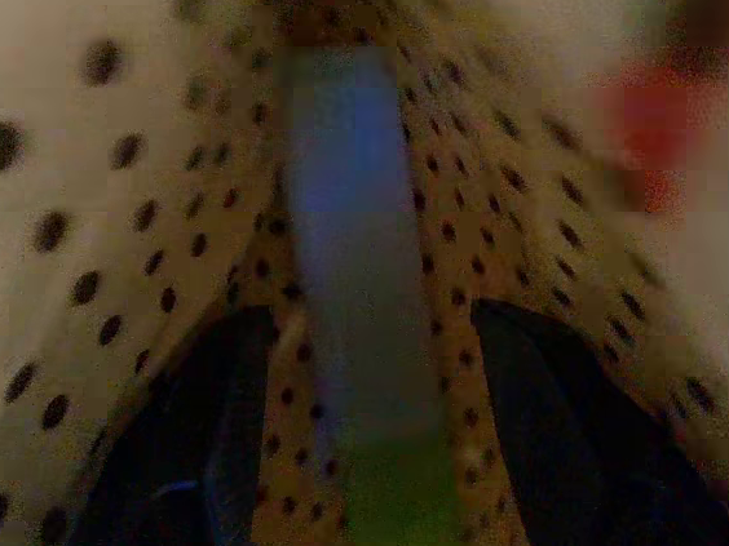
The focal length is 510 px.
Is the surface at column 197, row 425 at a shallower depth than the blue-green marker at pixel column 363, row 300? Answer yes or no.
Yes
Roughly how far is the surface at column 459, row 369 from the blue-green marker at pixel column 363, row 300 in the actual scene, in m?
0.031 meters
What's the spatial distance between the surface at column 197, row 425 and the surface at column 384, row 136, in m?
0.064 meters
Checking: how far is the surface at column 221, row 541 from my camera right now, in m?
0.060 meters
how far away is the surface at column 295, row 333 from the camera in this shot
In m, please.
0.110 meters
